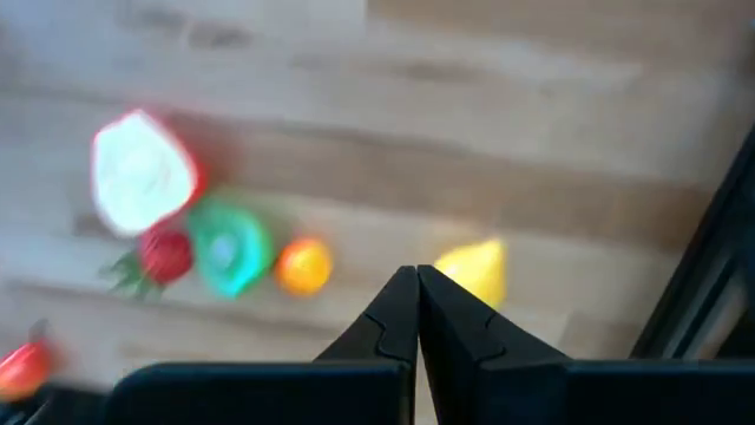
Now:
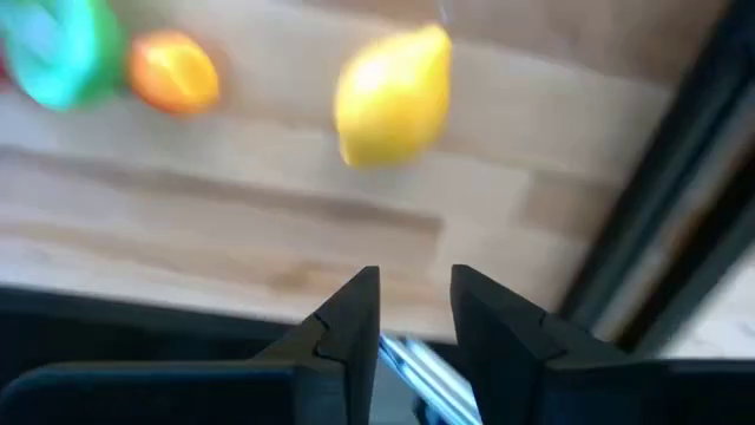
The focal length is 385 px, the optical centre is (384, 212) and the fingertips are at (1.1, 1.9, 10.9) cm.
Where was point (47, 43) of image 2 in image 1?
[226, 255]
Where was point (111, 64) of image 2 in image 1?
[265, 265]
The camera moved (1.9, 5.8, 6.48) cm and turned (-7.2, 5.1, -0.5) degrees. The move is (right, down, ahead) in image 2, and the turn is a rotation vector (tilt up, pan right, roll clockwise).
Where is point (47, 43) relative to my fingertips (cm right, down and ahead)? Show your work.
Same point in image 1: (226, 255)
Lens distortion: small
Corrected for the turn = (226, 255) rotated by (7.2, -5.1, 0.5) degrees = (185, 206)
Shift in y = 206 - 43 = 163 px
Pixels from centre = 206 - 212 = -6 px
Depth = (focal length × move down - pixels from centre × move ahead) / shift = (385 × 5.8 - (-6) × 6.48) / 163 = (2233 - (-38.88)) / 163 = 2271.88 / 163 = 13.9 cm
Right of the camera ≈ -12.3 cm
Down from the camera ≈ -6.2 cm
Offset = (right, down, depth) - fingertips = (-12.3, -6.2, 13.9) - (1.1, 1.9, 10.9) = (-13.4, -8.1, 3.0) cm
If I closed now, would that point be between the fingertips? no
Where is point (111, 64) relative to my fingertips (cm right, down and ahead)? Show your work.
Same point in image 1: (265, 265)
Lens distortion: small
Corrected for the turn = (265, 265) rotated by (7.2, -5.1, 0.5) degrees = (227, 216)
Shift in y = 216 - 64 = 152 px
Pixels from centre = 216 - 212 = 4 px
Depth = (focal length × move down - pixels from centre × move ahead) / shift = (385 × 5.8 - 4 × 6.48) / 152 = (2233 - 25.92) / 152 = 2207.08 / 152 = 14.5 cm
Right of the camera ≈ -10.5 cm
Down from the camera ≈ -5.7 cm
Offset = (right, down, depth) - fingertips = (-10.5, -5.7, 14.5) - (1.1, 1.9, 10.9) = (-11.6, -7.6, 3.6) cm
If I closed now, would that point be between the fingertips? no
